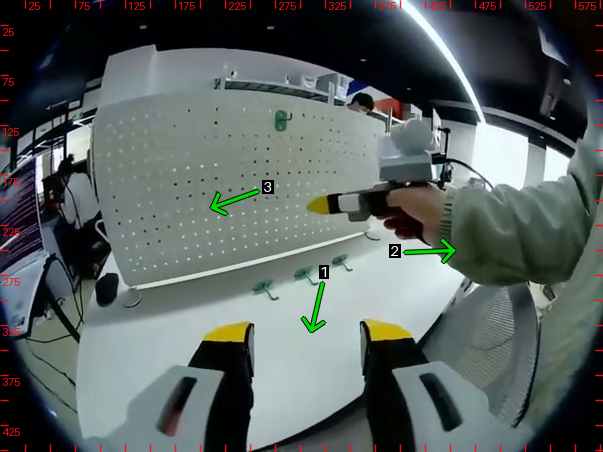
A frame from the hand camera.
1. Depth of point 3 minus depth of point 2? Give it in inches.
7.4 inches.
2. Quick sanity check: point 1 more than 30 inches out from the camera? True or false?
False.
